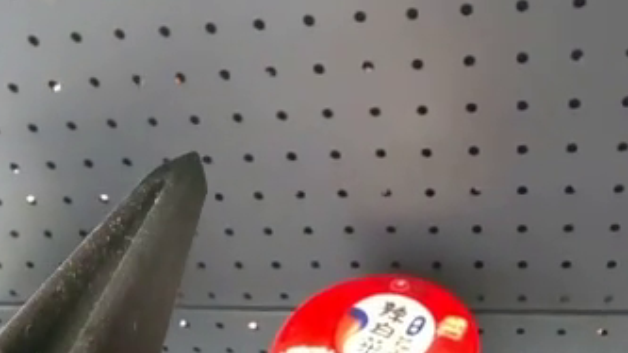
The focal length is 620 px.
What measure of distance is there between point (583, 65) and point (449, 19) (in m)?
0.067

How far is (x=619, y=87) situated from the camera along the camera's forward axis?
279 mm

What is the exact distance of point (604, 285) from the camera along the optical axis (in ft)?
1.100

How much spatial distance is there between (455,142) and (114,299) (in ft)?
0.818

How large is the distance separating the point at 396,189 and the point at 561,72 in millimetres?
106

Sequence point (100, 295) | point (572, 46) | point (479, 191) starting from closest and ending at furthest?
1. point (100, 295)
2. point (572, 46)
3. point (479, 191)

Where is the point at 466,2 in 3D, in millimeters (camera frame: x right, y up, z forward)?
(70, 79, 278)

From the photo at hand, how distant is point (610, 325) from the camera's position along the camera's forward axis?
1.136ft

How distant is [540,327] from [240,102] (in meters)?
0.221

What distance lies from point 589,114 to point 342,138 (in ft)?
0.413

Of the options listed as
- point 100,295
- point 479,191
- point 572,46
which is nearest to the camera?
point 100,295

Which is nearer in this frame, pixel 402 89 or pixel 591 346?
pixel 402 89

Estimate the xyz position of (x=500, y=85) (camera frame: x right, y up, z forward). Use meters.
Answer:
(0.091, 0.044, 0.293)

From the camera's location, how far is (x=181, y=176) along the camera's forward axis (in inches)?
4.64

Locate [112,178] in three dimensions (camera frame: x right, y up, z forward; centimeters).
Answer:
(-11.5, -0.2, 37.6)

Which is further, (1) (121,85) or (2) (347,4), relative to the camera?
(1) (121,85)

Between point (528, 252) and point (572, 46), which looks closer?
point (572, 46)

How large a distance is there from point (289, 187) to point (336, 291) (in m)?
0.066

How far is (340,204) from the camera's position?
1.150 feet

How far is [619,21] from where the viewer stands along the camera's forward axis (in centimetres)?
26.5

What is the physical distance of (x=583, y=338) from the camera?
356 mm

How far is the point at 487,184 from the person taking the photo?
322 mm

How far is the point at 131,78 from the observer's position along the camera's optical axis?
1.111ft
